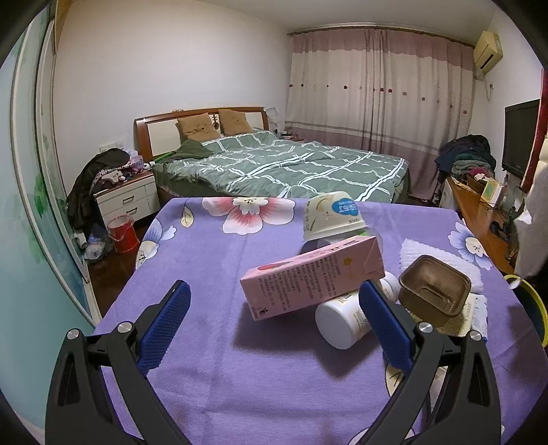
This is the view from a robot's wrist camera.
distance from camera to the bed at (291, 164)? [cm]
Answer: About 137.9 centimeters.
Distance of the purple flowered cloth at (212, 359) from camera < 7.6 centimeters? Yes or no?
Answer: No.
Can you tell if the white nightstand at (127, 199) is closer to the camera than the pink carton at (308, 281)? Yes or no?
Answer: No.
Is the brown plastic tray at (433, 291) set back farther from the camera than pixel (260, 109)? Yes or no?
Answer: No.
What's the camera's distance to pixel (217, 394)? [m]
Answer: About 0.122 meters.
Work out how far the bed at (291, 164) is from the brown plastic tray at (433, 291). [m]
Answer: About 1.308 meters.
